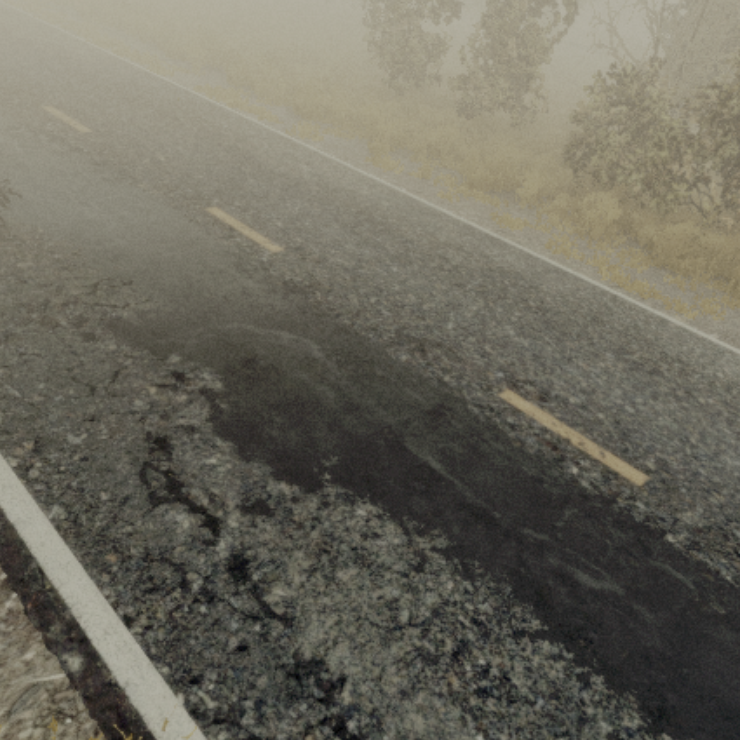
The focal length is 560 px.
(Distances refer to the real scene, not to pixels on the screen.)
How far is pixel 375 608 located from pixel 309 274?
4351 millimetres

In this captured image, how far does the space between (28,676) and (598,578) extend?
342 cm

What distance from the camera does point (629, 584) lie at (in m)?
3.55

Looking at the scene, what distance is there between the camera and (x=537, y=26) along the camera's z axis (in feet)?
43.8

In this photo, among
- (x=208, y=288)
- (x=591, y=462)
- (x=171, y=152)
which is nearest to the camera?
(x=591, y=462)

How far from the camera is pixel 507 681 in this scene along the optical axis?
299cm

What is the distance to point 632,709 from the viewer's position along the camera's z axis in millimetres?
2878

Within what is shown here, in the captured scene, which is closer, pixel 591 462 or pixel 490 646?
pixel 490 646

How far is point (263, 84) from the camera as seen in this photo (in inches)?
593

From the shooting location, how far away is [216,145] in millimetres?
10457

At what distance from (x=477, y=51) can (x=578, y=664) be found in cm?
1520

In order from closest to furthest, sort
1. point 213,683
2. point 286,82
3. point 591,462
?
point 213,683 → point 591,462 → point 286,82

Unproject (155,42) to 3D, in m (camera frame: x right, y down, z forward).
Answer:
(-6.44, -10.00, 18.99)

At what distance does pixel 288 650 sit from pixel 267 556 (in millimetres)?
651

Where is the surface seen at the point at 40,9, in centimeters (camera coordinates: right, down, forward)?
(-1010, -1115, 1975)

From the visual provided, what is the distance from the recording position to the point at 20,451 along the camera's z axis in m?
4.23

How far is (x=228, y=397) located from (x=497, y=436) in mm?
2294

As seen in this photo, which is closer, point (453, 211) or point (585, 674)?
point (585, 674)

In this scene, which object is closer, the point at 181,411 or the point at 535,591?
the point at 535,591

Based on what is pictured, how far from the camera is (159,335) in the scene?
18.0ft

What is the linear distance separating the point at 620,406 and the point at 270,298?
12.5ft

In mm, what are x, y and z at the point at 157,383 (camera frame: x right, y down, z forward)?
(-1744, 142, 4911)

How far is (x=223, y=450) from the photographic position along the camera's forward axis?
14.2ft
